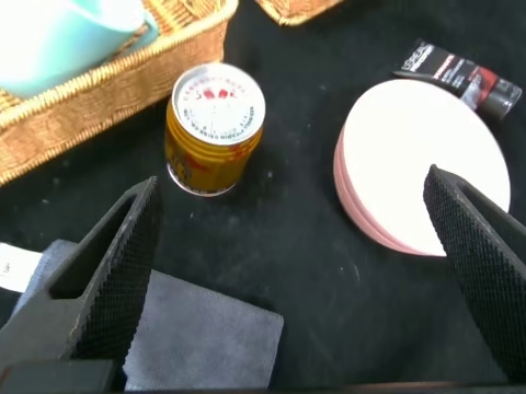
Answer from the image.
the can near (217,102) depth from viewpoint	9 inches
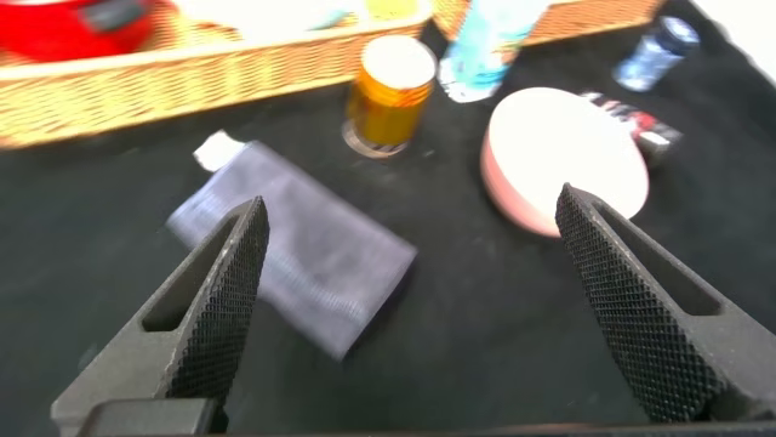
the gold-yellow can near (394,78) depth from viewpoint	12 inches
